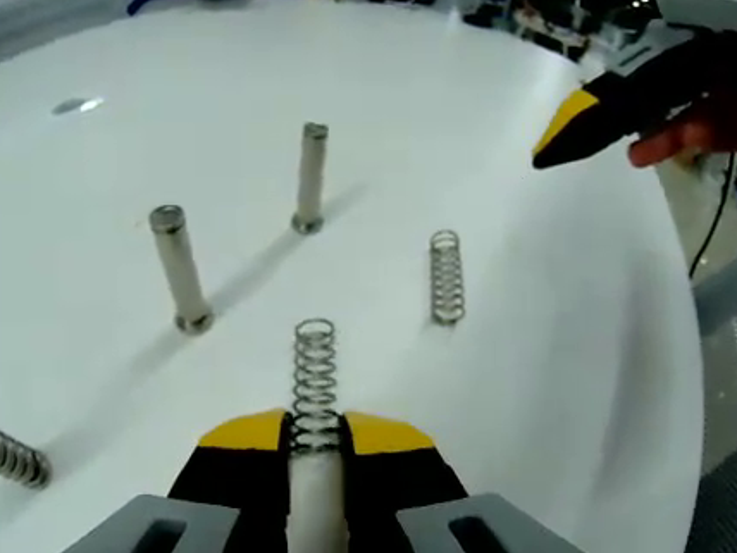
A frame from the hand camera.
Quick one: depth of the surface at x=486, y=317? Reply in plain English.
The z-distance from the camera to the surface at x=486, y=317 is 6.8 inches.
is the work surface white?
Yes, the surface is white.
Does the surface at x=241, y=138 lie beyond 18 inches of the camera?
Nope.
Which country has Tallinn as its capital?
Estonia
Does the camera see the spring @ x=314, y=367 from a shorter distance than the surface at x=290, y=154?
Yep.
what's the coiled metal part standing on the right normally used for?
Pushing back when compressed
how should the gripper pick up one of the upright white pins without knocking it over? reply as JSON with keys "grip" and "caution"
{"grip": "close gently on both sides of the shaft", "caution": "approach slowly and centre the jaws before closing"}
